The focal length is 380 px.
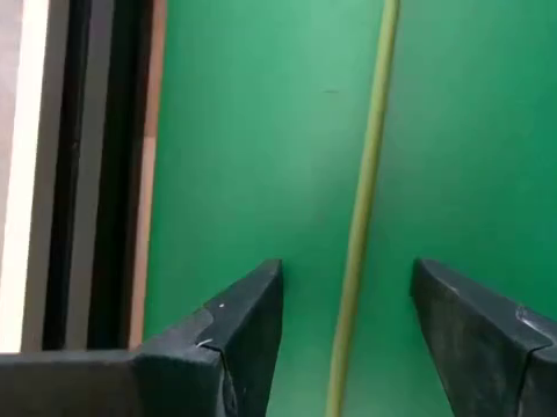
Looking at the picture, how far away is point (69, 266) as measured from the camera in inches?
4.32

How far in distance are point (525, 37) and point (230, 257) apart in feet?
0.335

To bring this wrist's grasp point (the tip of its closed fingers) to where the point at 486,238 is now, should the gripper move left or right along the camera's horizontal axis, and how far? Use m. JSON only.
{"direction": "right", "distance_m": 0.036}

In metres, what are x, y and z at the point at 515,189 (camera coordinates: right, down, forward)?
(0.064, -0.005, 0.096)

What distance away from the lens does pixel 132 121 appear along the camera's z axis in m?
0.117

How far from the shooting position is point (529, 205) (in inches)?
3.74

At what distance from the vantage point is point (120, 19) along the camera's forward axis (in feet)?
0.369

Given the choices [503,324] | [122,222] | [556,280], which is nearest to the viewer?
[503,324]

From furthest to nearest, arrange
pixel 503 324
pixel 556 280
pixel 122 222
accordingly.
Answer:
pixel 122 222 > pixel 556 280 > pixel 503 324

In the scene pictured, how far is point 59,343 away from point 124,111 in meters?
0.068

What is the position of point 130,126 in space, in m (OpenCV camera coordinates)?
(-0.044, -0.024, 0.116)

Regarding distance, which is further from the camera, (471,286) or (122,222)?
(122,222)

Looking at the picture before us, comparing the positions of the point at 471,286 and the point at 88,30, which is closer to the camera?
the point at 471,286

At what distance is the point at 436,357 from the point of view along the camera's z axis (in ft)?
0.287

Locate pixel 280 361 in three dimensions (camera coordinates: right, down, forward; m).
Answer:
(0.001, 0.044, 0.107)

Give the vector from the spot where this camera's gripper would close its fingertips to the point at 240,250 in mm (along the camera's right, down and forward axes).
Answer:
(-31, -8, 2)

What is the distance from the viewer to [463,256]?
3.87 inches

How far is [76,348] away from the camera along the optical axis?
0.355 feet

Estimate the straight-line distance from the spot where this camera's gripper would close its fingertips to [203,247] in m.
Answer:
0.043

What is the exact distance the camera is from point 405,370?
0.331ft

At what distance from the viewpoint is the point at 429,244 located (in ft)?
0.328

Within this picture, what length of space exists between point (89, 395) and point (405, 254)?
0.083 m

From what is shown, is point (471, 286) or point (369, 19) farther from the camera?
point (369, 19)

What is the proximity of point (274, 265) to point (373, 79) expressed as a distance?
58 millimetres

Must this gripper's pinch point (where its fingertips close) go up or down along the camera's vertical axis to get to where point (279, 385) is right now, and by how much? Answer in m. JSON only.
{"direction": "down", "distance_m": 0.030}
